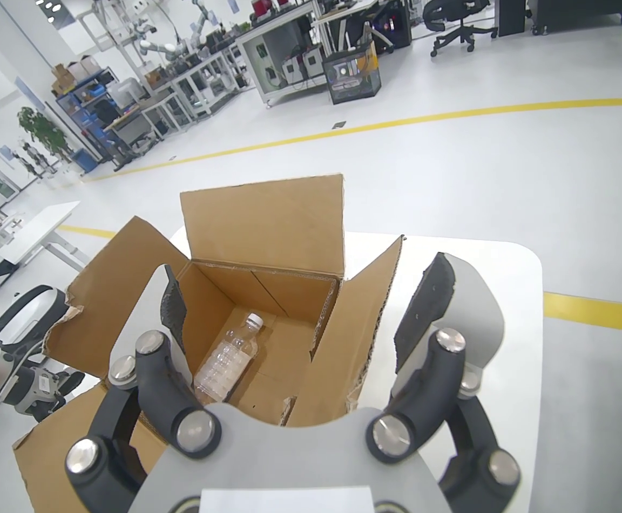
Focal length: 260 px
**Distance of pixel (x=109, y=236) from the lens?**
About 2.6 metres

**From where this photo was taken, how far away is pixel (x=187, y=334)?**
About 0.5 metres

**How far are pixel (x=27, y=215) and pixel (x=412, y=386) from each other?**
About 6.0 metres

**Which of these two is further from the camera: pixel (x=117, y=65), pixel (x=412, y=386)?**
Pixel (x=117, y=65)

